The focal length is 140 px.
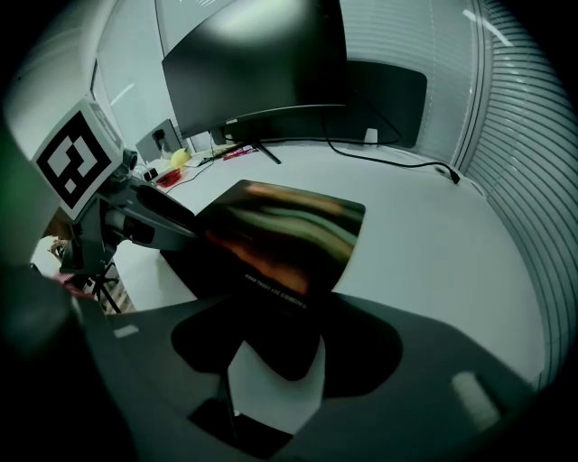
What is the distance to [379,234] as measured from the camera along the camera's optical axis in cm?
13.7

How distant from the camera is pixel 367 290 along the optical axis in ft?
0.335

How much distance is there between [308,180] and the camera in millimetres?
234

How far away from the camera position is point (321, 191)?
0.205m

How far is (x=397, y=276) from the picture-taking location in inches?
4.06

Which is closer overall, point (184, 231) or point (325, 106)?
point (184, 231)

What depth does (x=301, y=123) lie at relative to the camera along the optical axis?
381 millimetres

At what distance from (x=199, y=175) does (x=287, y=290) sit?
402mm

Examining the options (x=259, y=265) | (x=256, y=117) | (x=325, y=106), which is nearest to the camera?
(x=259, y=265)

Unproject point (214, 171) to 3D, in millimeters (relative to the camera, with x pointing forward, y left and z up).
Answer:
(336, 204, 158)

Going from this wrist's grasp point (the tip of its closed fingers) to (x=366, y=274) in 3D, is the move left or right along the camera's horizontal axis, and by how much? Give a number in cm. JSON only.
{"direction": "right", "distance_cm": 7.8}

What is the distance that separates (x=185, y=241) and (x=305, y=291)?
141 mm

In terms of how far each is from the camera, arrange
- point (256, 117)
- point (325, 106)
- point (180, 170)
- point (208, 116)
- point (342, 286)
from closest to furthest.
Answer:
point (342, 286)
point (325, 106)
point (256, 117)
point (208, 116)
point (180, 170)

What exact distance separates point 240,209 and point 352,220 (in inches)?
6.12

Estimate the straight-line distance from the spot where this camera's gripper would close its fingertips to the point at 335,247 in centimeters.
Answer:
7.1

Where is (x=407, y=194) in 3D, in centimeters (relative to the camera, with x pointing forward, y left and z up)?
(17.8, -19.5, 5.6)

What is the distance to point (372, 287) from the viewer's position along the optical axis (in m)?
0.102

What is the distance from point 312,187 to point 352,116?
1.010ft

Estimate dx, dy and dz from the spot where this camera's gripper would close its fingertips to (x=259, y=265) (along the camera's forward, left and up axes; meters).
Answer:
(0.026, 0.021, 0.016)

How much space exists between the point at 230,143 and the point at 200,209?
0.436 m

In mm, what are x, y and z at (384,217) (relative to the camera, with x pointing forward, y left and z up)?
(153, -122, 15)

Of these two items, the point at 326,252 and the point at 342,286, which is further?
the point at 326,252

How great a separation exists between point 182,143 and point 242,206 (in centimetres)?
82.1

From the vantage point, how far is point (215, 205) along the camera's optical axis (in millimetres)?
217

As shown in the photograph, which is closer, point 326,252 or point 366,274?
point 366,274

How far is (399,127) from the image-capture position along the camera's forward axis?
269 millimetres
